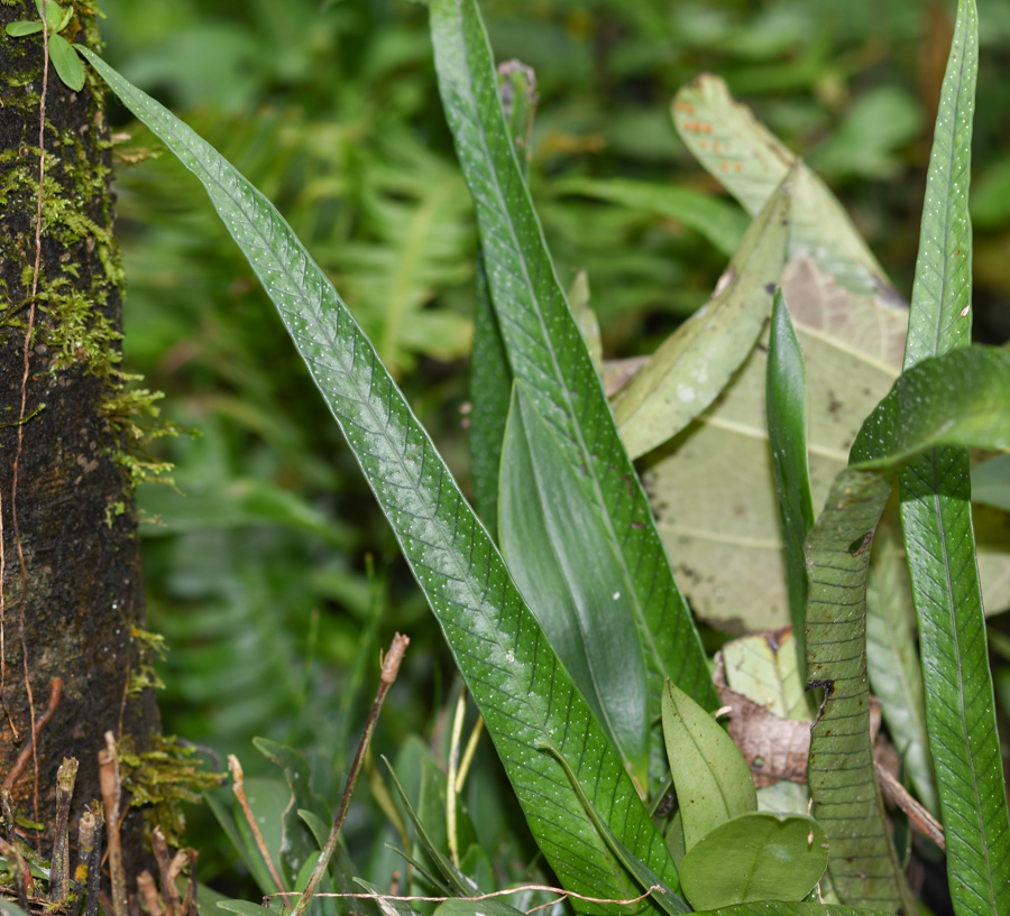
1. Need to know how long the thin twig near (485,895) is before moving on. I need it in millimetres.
115
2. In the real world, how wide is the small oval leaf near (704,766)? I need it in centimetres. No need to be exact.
2
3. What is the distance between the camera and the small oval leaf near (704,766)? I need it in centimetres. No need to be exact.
38
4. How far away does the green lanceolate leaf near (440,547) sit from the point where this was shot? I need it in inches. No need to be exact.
15
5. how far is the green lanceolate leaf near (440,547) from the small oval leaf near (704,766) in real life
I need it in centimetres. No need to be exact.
10
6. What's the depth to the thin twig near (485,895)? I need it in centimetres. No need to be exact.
37
